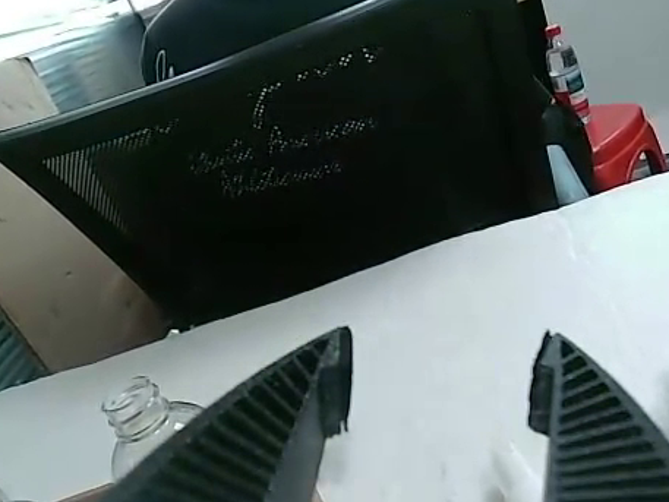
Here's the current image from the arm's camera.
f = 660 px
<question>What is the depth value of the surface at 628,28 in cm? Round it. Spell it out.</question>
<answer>two hundred twenty-three centimetres</answer>
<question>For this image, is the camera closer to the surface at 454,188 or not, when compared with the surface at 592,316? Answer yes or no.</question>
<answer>no</answer>
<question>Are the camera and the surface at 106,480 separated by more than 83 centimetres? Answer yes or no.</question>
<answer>no</answer>
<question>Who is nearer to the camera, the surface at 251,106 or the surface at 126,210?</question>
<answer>the surface at 251,106</answer>
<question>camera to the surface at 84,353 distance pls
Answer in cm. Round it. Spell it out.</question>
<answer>one hundred forty-five centimetres</answer>
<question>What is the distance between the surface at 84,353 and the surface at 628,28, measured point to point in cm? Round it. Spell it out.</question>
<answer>two hundred one centimetres</answer>
